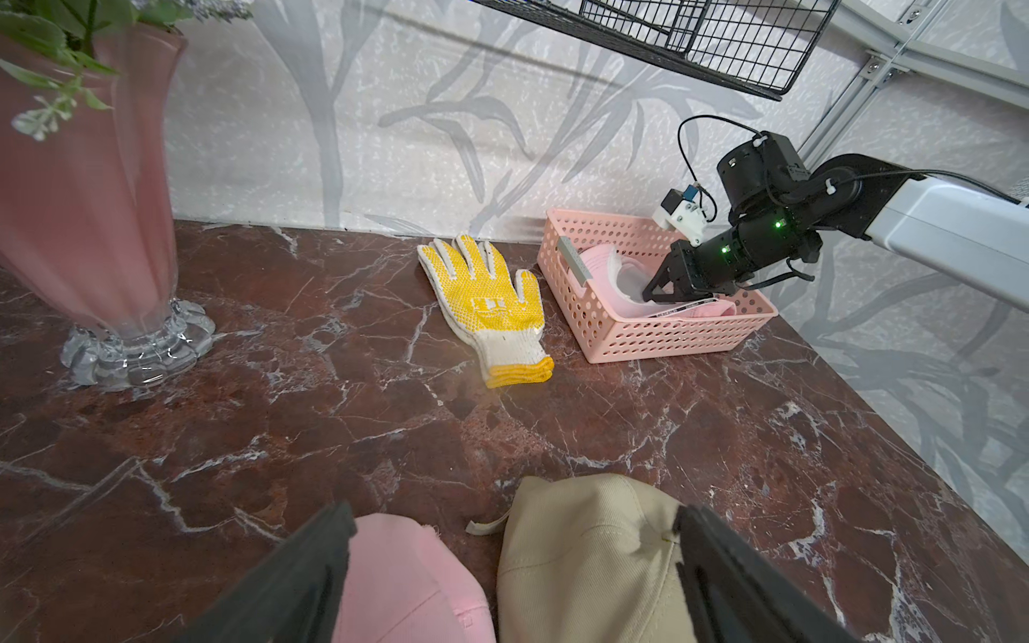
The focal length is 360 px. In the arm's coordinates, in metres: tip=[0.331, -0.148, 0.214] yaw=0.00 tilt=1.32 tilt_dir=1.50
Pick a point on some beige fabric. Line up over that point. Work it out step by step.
Beige fabric: at (587, 579)
Spot straight below the gripper: (447, 618)
Offset right in the image ≈ 0.077 m
Offset up in the image ≈ 0.022 m
Image right, in the arm's axes = (cos(yaw), sin(yaw)) = (cos(0.00), sin(0.00)) = (1.000, 0.000)
Image up, in the arm's axes = (-sin(yaw), cos(yaw)) = (0.000, 1.000)
Move = offset right × image right + offset up × image up = 0.077 × (1.000, 0.000) + 0.022 × (0.000, 1.000) = (0.077, 0.022) m
Goal = tip + move = (0.331, -0.148) + (0.077, 0.022) = (0.408, -0.126) m
Distance to move = √(0.077² + 0.022²) = 0.080 m
Already lined up (within 0.02 m)? 0.080 ≥ 0.02, so no
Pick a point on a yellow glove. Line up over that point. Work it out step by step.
Yellow glove: at (494, 315)
Spot straight below the gripper: (447, 618)
Offset right in the image ≈ 0.031 m
Offset up in the image ≈ 0.289 m
Image right, in the arm's axes = (cos(yaw), sin(yaw)) = (cos(0.00), sin(0.00)) = (1.000, 0.000)
Image up, in the arm's axes = (-sin(yaw), cos(yaw)) = (0.000, 1.000)
Move = offset right × image right + offset up × image up = 0.031 × (1.000, 0.000) + 0.289 × (0.000, 1.000) = (0.031, 0.289) m
Goal = tip + move = (0.331, -0.148) + (0.031, 0.289) = (0.362, 0.141) m
Distance to move = √(0.031² + 0.289²) = 0.291 m
Already lined up (within 0.02 m)? 0.291 ≥ 0.02, so no
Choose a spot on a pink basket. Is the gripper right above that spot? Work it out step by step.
Pink basket: at (612, 338)
Spot straight below the gripper: (447, 618)
Offset right in the image ≈ 0.161 m
Offset up in the image ≈ 0.255 m
Image right, in the arm's axes = (cos(yaw), sin(yaw)) = (cos(0.00), sin(0.00)) = (1.000, 0.000)
Image up, in the arm's axes = (-sin(yaw), cos(yaw)) = (0.000, 1.000)
Move = offset right × image right + offset up × image up = 0.161 × (1.000, 0.000) + 0.255 × (0.000, 1.000) = (0.161, 0.255) m
Goal = tip + move = (0.331, -0.148) + (0.161, 0.255) = (0.492, 0.107) m
Distance to move = √(0.161² + 0.255²) = 0.302 m
Lined up (within 0.02 m)? 0.302 ≥ 0.02, so no
